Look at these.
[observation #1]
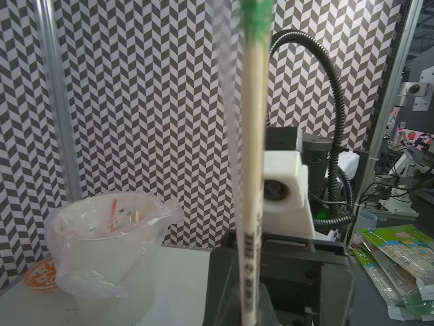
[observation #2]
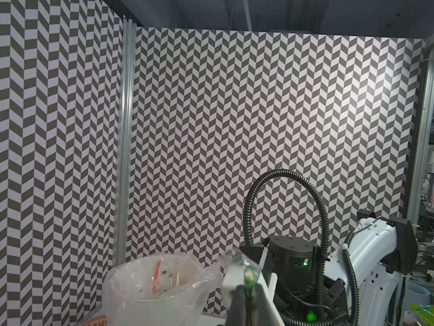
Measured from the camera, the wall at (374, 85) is twenty-five inches away.
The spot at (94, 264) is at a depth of twenty-seven inches.
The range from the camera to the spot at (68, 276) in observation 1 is fifteen inches.
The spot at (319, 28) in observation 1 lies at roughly twenty-three inches from the camera.
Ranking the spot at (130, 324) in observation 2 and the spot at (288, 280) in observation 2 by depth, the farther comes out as the spot at (130, 324) in observation 2.
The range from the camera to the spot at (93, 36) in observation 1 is twenty-five inches.
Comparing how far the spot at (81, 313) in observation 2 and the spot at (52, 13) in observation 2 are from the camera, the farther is the spot at (81, 313) in observation 2.
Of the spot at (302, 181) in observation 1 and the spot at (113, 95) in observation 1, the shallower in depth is the spot at (302, 181) in observation 1.
